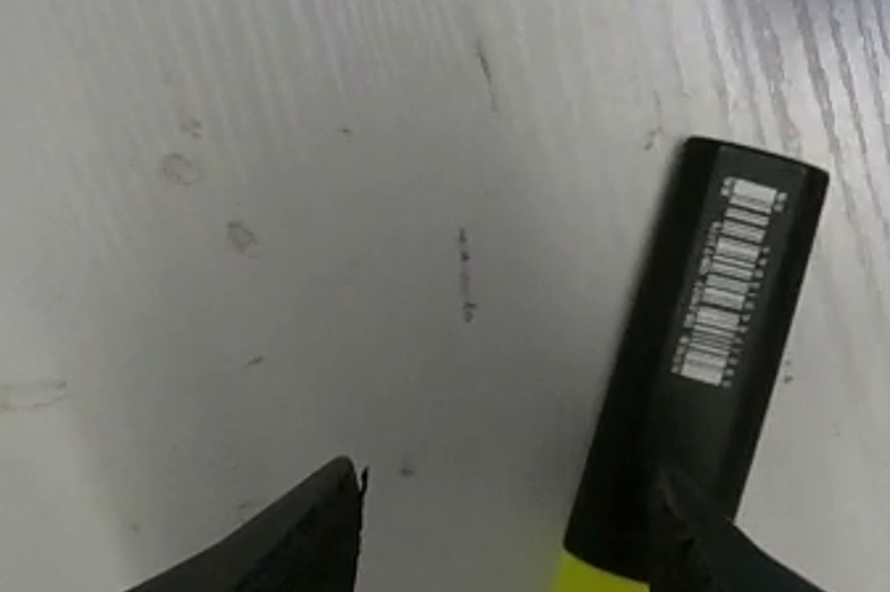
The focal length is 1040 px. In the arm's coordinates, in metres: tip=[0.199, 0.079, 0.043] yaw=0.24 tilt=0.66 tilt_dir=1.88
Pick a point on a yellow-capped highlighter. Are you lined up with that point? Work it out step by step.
Yellow-capped highlighter: at (717, 315)
Where the gripper would land if lowered straight down: (520, 417)
Offset right in the picture: about 0.033 m
Offset up in the picture: about 0.021 m
Picture right, in the arm's axes = (cos(yaw), sin(yaw)) = (cos(0.24), sin(0.24)) = (0.971, 0.238)
Picture up, in the arm's axes = (-sin(yaw), cos(yaw)) = (-0.238, 0.971)
Move = offset right * picture right + offset up * picture up = 0.033 * (0.971, 0.238) + 0.021 * (-0.238, 0.971) = (0.027, 0.028) m
Goal = tip + move = (0.199, 0.079) + (0.027, 0.028) = (0.226, 0.107) m
Distance to move = sqrt(0.027^2 + 0.028^2) = 0.039 m
Lined up (within 0.02 m)? 0.039 >= 0.02, so no
